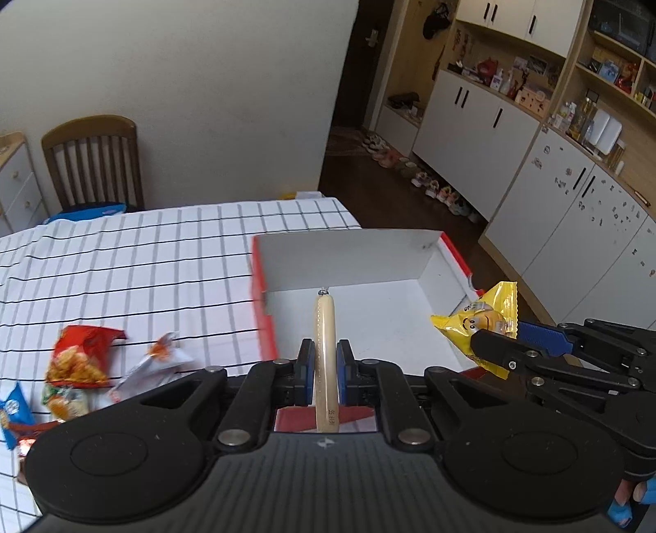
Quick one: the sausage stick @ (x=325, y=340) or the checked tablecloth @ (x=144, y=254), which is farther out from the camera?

checked tablecloth

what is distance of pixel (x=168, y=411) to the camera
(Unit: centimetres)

6.3

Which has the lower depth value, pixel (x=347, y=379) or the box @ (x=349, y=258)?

pixel (x=347, y=379)

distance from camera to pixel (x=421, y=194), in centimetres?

231.6

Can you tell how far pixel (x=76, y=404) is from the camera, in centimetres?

23.6

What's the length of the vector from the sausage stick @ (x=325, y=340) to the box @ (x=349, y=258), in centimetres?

28.0

